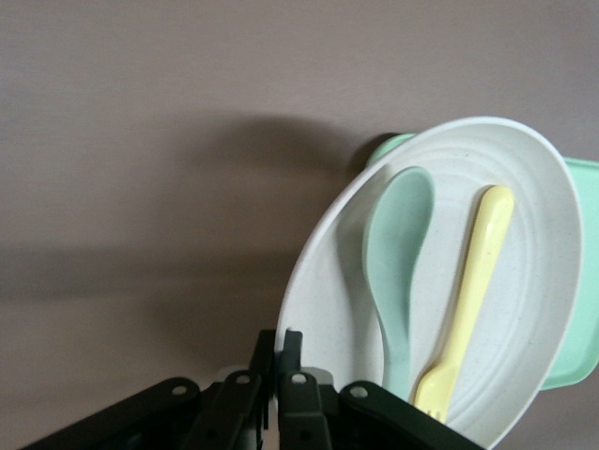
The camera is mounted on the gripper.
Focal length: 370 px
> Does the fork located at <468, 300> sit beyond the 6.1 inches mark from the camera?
Yep.
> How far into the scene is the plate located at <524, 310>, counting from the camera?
About 9.1 inches.
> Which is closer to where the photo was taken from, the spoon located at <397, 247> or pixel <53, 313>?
The spoon located at <397, 247>.
